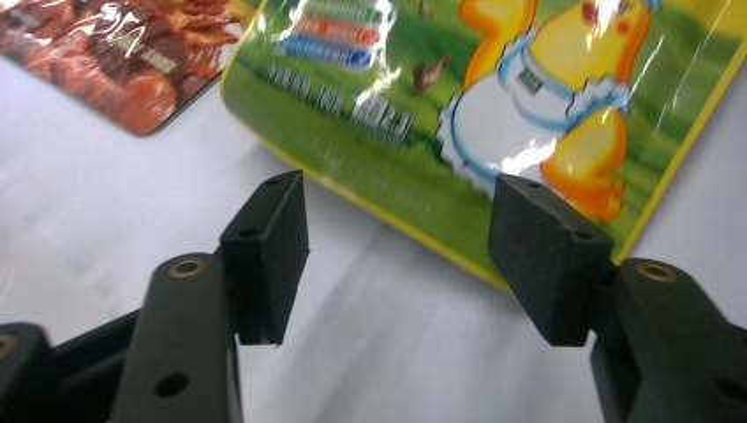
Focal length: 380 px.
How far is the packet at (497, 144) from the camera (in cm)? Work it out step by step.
True span ~ 14.7 cm
Edges: (266, 144), (689, 144)
Span in pixels = 689 - 266 = 423 px
Depth = focal length * true span / span in pixels = 380 * 14.7 / 423 = 13.2 cm
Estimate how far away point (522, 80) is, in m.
0.131
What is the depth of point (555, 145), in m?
0.128
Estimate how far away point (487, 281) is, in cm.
13.1
